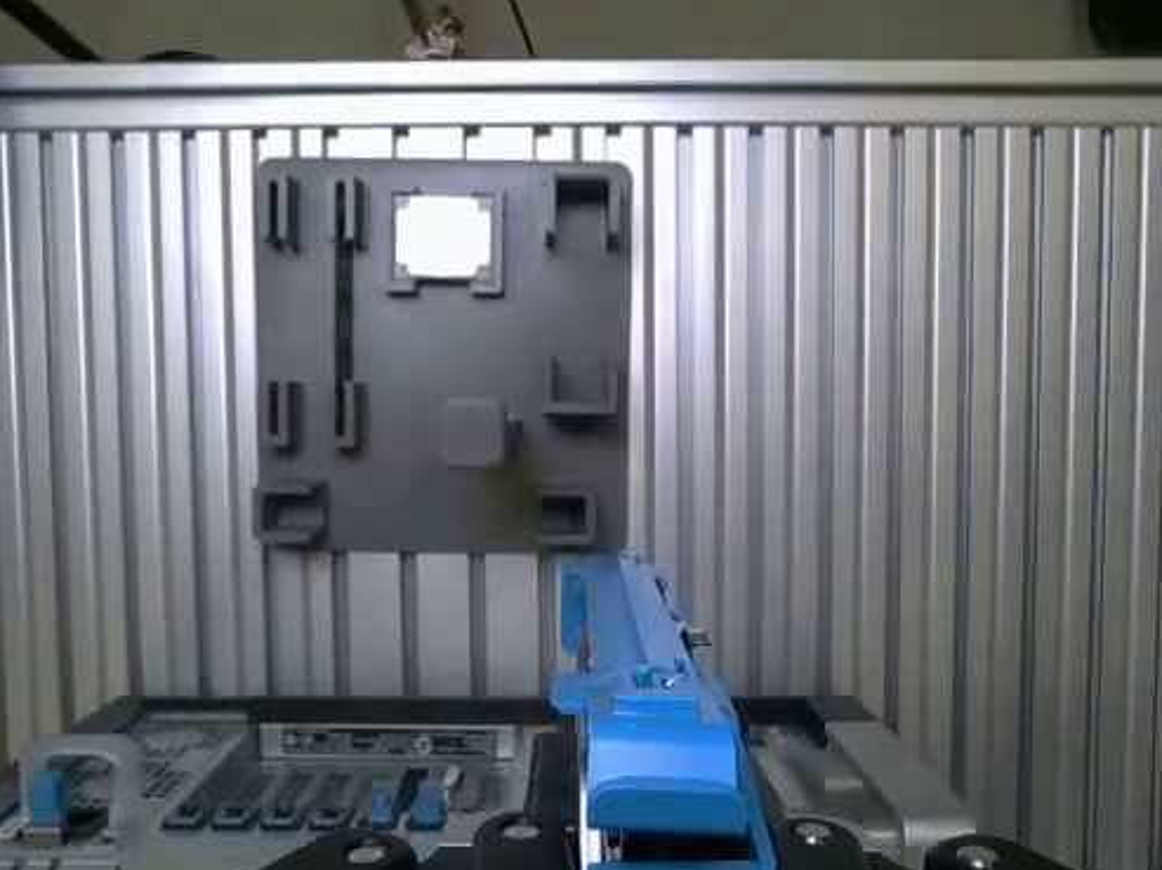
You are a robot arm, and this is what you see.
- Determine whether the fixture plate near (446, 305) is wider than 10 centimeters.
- Yep.
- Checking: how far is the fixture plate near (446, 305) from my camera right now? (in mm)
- 516 millimeters.
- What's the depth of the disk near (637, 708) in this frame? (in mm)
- 131 millimeters.
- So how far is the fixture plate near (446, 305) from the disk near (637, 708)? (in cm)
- 41.3 centimeters.
